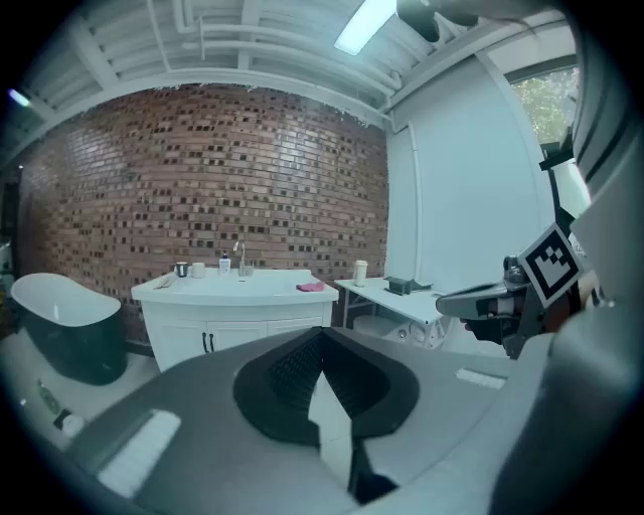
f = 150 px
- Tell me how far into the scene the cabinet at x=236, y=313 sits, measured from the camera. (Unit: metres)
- That's 0.619 m.
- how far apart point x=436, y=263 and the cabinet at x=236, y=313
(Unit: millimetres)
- Estimated: 1423 mm.
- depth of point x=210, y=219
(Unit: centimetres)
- About 90.7 cm.
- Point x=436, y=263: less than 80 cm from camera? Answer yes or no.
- no
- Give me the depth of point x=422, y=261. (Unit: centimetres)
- Somewhere near 120.7 cm.
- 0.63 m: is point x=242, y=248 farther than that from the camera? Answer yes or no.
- yes
